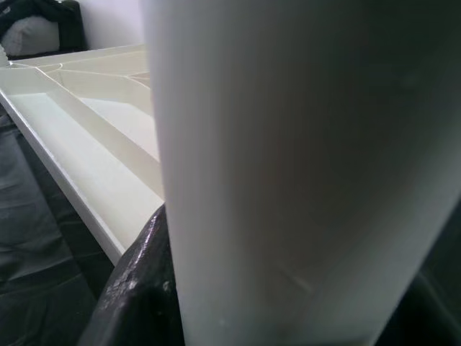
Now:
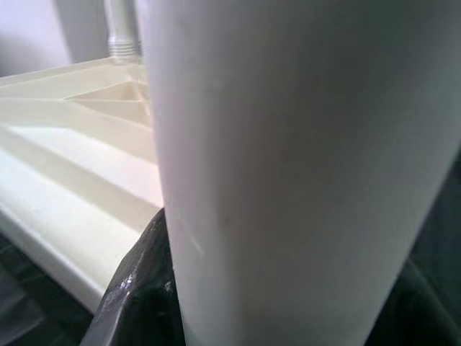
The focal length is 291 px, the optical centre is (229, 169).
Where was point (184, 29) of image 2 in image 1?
out of view
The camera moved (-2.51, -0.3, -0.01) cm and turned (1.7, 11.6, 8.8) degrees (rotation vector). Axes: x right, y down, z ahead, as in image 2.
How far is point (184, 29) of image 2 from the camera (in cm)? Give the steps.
Same point in image 1: out of view, so can't triangulate
Depth by eye ≈ 4.5 cm
